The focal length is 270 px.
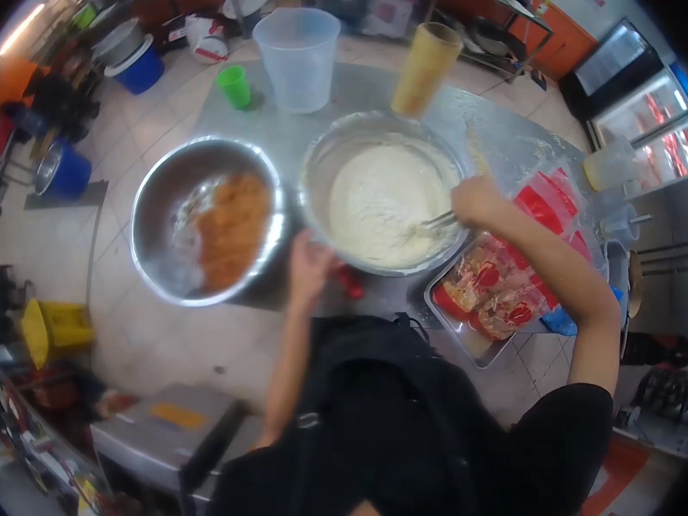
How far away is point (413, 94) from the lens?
58.1 cm

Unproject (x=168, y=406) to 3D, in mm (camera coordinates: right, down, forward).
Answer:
(-752, 635, 816)

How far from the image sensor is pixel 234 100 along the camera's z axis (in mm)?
601

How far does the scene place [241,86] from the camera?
56.4 cm

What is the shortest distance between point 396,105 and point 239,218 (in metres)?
0.52

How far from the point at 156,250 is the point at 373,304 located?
0.54m

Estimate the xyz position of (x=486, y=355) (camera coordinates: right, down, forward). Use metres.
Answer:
(0.424, 0.281, 0.657)

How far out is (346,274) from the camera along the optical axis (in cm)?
58.5

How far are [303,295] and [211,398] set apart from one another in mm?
988

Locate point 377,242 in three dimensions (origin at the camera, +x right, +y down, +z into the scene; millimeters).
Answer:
(78, -35, 612)

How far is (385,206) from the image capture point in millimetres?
613

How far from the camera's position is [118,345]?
1.42 meters

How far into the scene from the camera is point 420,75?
1.663 feet

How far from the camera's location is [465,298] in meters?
0.57

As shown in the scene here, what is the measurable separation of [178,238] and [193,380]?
123.6 cm

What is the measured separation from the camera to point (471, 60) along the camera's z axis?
1.63m

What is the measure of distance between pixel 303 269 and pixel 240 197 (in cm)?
27.2
